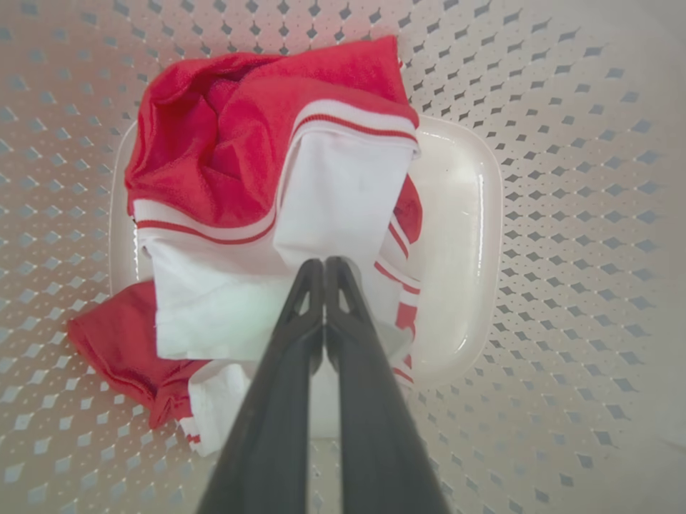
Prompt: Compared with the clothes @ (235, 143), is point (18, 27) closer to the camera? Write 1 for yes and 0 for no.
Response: 1

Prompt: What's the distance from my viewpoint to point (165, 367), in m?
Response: 0.196

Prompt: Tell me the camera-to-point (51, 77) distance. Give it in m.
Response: 0.132

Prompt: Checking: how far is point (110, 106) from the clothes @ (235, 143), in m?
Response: 0.062

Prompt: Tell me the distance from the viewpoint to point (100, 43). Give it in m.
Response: 0.137

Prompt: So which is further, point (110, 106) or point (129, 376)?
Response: point (129, 376)

